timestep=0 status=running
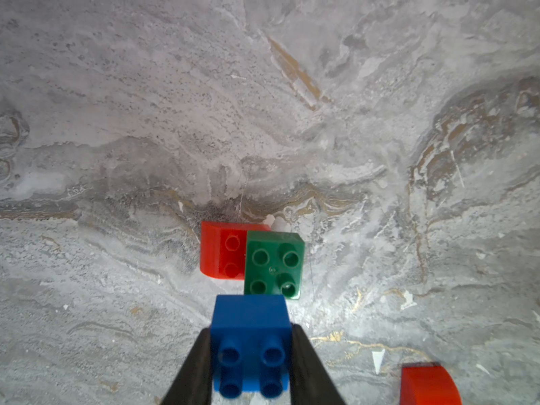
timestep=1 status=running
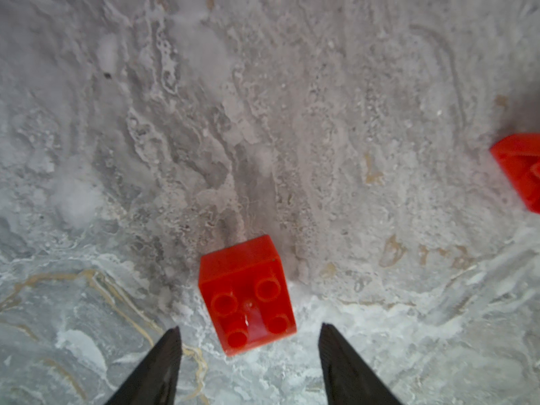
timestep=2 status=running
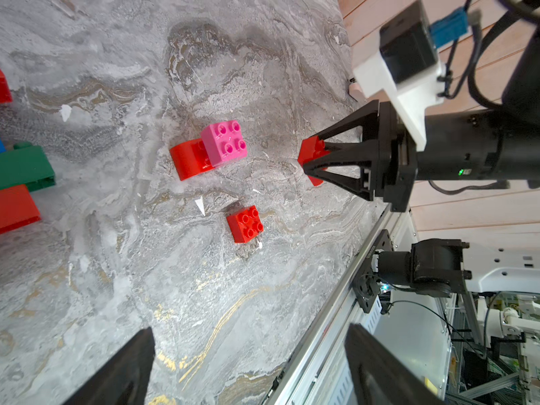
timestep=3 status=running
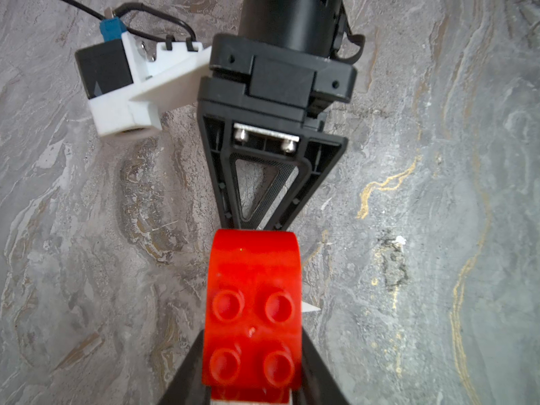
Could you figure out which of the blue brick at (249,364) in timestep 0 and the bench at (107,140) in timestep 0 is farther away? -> bench
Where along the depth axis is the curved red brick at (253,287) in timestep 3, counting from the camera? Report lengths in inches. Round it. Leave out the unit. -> 3
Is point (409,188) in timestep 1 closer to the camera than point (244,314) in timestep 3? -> no
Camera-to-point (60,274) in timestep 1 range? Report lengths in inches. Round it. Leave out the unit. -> 3
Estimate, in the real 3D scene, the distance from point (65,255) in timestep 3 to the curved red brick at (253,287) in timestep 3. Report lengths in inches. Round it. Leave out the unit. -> 9
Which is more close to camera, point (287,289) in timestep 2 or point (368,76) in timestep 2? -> point (368,76) in timestep 2
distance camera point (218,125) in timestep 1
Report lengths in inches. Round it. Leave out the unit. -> 3
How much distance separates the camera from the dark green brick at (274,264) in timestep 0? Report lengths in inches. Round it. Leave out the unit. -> 5
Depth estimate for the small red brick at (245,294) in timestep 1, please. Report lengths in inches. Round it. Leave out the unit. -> 3
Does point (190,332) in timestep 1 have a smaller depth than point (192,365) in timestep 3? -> no
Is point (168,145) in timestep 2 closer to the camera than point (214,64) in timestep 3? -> no
